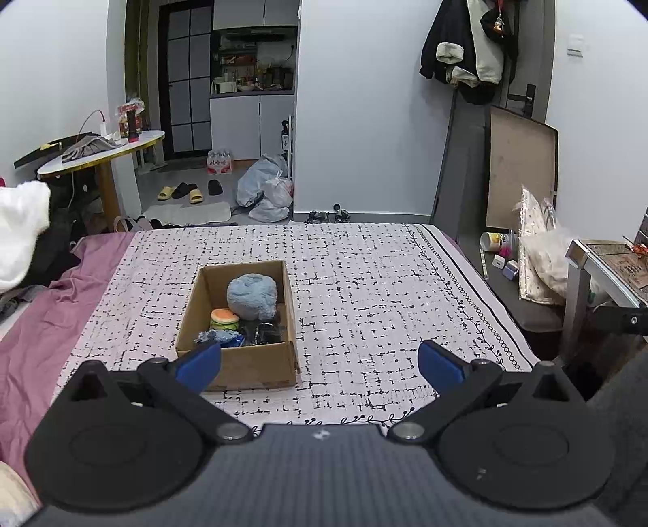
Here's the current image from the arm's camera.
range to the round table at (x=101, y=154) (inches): 29.0
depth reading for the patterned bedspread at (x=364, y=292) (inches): 24.4
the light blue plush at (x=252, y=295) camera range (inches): 17.9
